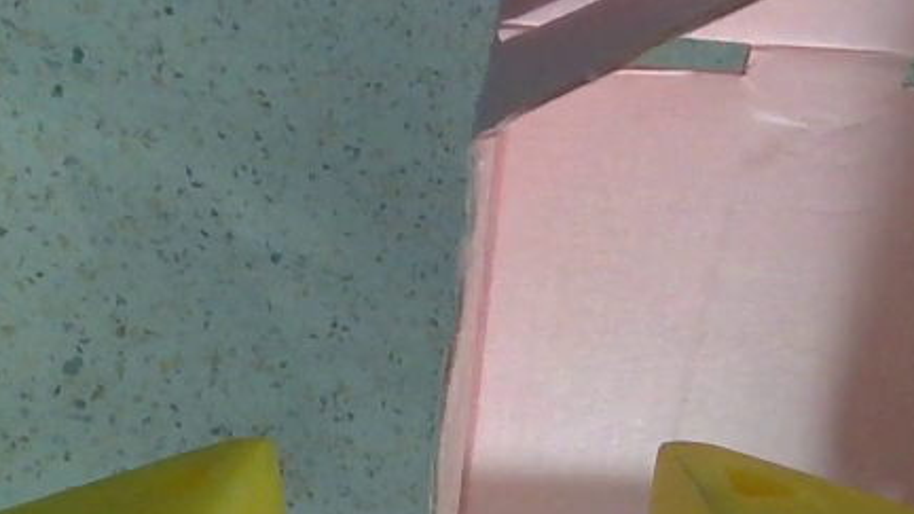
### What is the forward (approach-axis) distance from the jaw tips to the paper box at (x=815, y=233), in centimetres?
Around 5 cm.

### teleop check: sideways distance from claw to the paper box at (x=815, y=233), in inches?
Right 2 in.

